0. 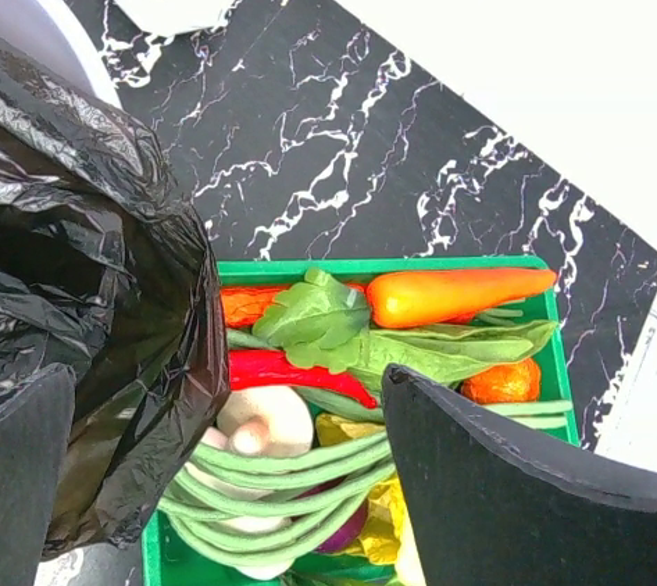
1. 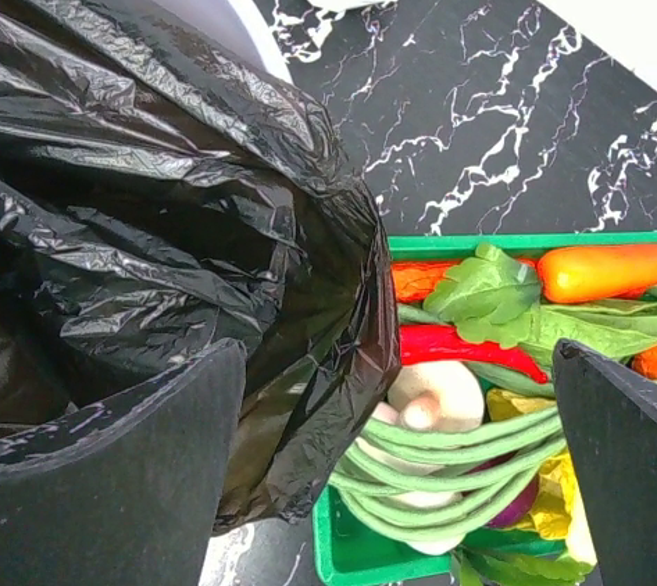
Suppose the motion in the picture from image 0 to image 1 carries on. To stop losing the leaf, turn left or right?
right
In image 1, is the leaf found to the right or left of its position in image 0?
right
